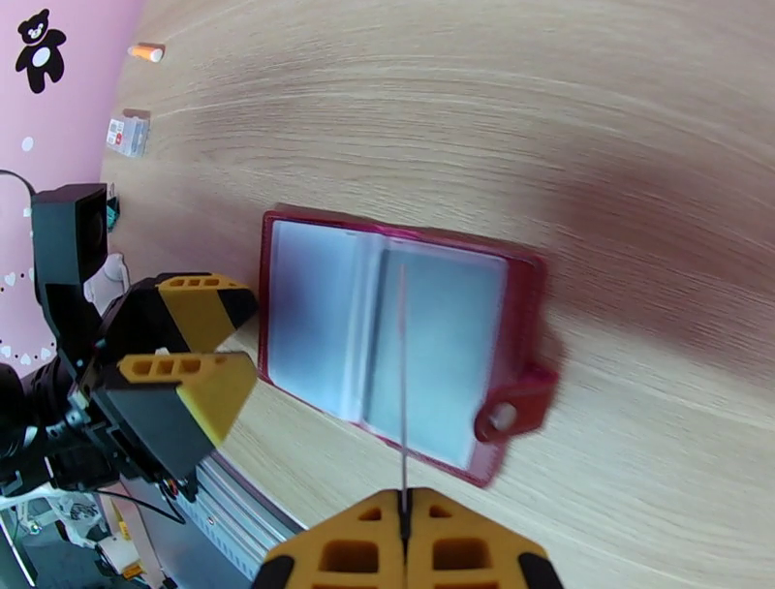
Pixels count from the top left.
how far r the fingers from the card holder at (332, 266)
about 130 mm
